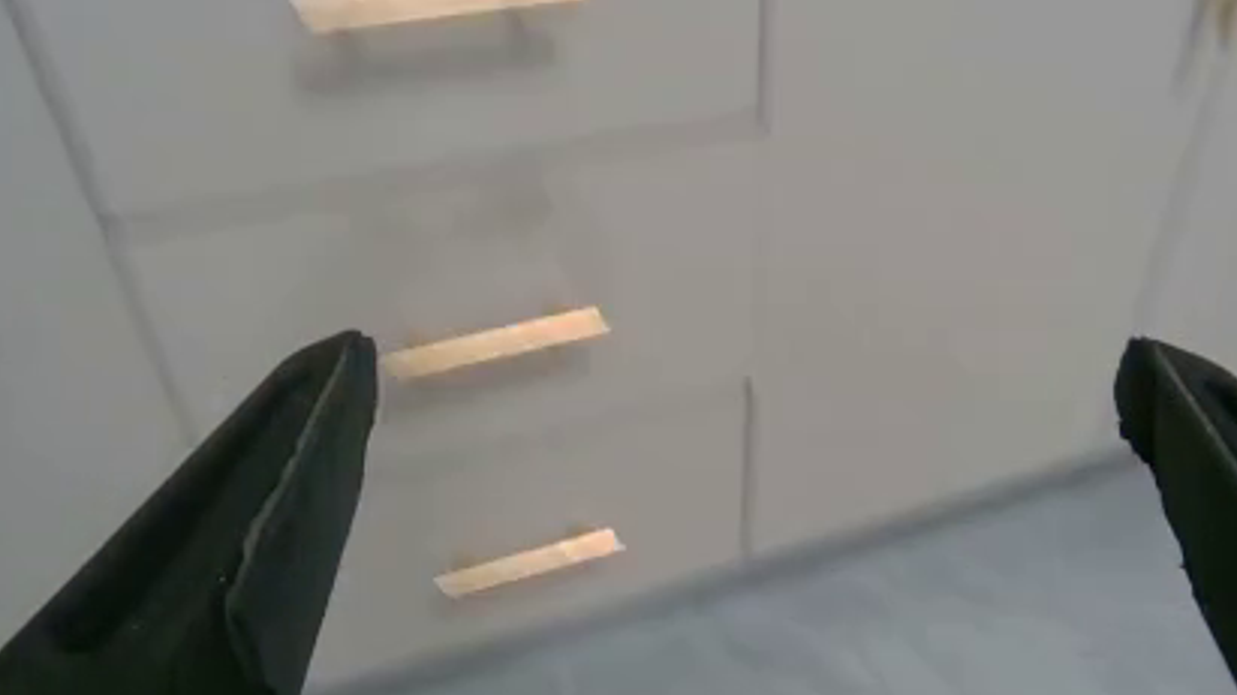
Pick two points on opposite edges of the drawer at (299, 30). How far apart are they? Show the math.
Real size ≈ 38.7 cm
Edge pixels: (34, 30), (756, 30)
Size in pixels = 756 - 34 = 722 px
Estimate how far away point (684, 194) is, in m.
0.66
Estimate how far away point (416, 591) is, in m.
0.77
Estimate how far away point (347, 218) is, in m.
0.58
